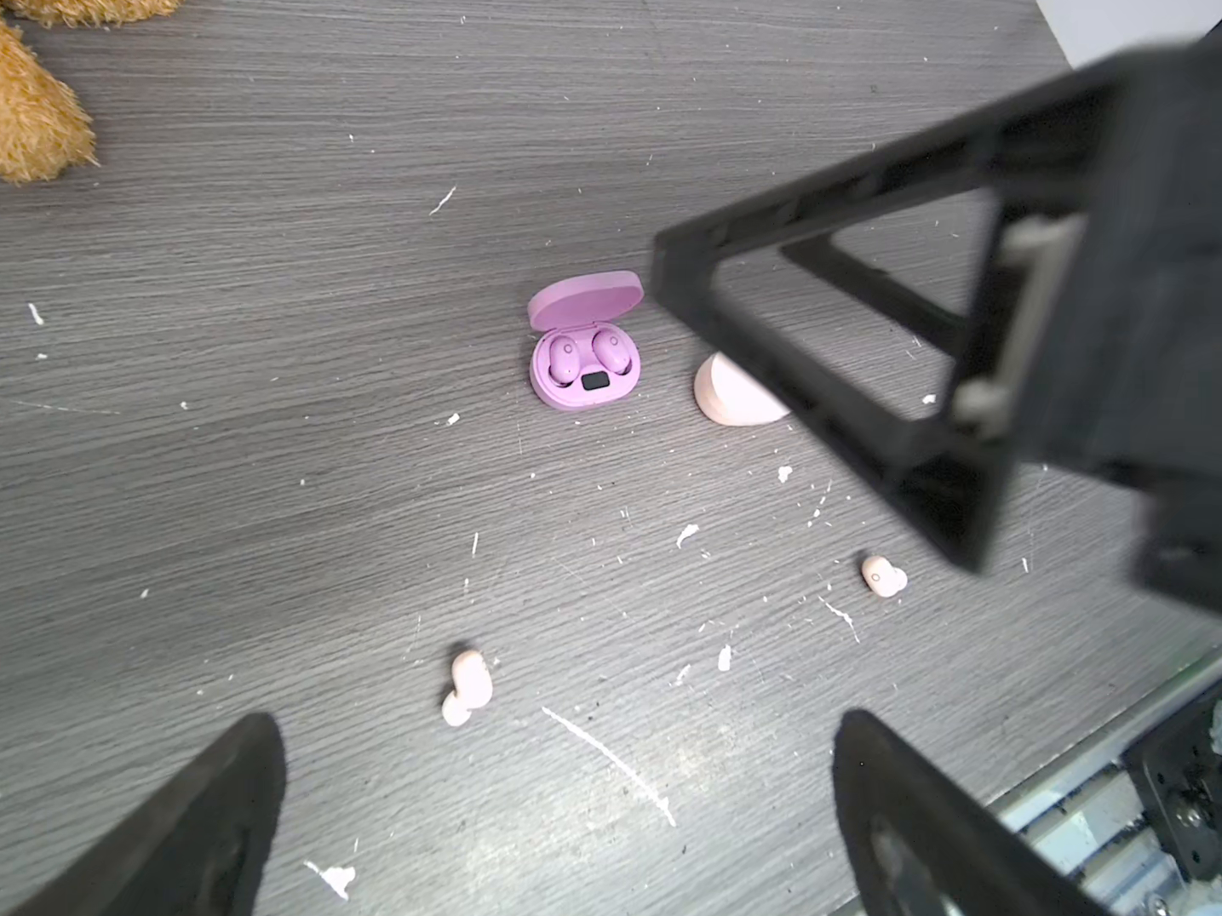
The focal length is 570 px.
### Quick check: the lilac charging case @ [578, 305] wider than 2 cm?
Yep

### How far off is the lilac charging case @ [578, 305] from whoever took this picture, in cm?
27.5 cm or so.

